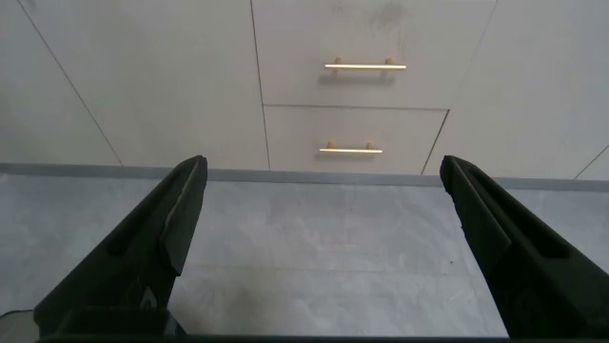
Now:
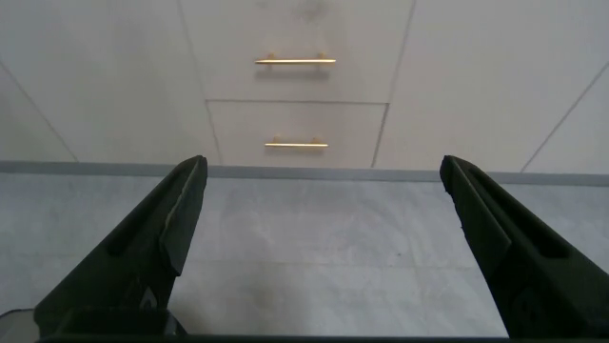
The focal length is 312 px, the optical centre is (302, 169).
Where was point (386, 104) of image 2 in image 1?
[447, 110]
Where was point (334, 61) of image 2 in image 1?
[404, 67]
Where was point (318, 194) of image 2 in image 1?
[364, 200]
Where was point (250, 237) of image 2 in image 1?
[300, 242]
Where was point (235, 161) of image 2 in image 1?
[280, 164]
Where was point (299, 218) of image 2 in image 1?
[347, 223]
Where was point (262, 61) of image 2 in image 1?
[329, 66]
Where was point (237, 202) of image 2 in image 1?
[283, 205]
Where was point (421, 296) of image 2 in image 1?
[477, 306]
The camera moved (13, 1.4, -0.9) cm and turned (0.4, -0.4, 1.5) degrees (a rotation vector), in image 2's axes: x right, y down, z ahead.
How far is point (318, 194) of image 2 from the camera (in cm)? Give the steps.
In image 1: (364, 200)
Lens distortion: small
Corrected for the turn = (364, 200) rotated by (-0.4, 0.4, -1.5) degrees = (367, 201)
Shift in x = 367 - 318 = 49 px
Pixels from centre = 367 - 302 = 65 px
Depth = (focal length * move right - pixels from centre * move ahead) / shift = (312 * 13 - 65 * (-0.9)) / 49 = (4056 - (-58.5)) / 49 = 4114.5 / 49 = 84.0 cm
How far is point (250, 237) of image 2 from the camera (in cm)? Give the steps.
In image 1: (300, 242)
Lens distortion: small
Corrected for the turn = (300, 242) rotated by (-0.4, 0.4, -1.5) degrees = (304, 244)
Shift in x = 304 - 250 = 54 px
Pixels from centre = 304 - 302 = 2 px
Depth = (focal length * move right - pixels from centre * move ahead) / shift = (312 * 13 - 2 * (-0.9)) / 54 = (4056 - (-1.8)) / 54 = 4057.8 / 54 = 75.1 cm
